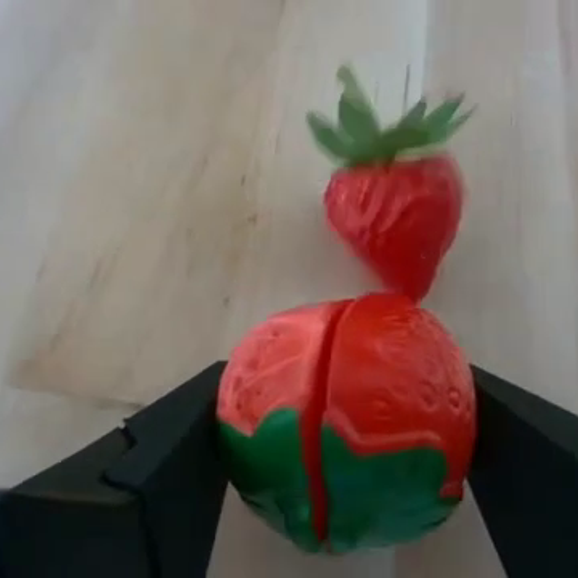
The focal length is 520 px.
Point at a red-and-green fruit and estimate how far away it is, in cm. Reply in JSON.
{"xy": [347, 394], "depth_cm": 7.4}
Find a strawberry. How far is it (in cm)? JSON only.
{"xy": [397, 191], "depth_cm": 10.5}
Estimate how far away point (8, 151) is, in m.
0.130
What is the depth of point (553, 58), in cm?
16.0
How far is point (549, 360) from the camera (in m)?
0.126
